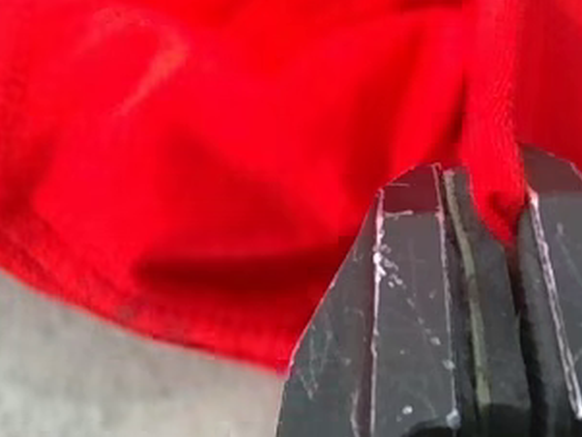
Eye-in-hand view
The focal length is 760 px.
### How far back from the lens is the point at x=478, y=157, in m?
0.077 m.

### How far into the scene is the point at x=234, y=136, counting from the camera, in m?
0.106 m.

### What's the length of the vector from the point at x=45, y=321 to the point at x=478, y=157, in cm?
8.7 cm.

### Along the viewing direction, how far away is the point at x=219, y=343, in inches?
4.4 in.

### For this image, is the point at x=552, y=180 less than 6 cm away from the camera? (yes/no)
No.

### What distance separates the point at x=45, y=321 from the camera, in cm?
13.6 cm.

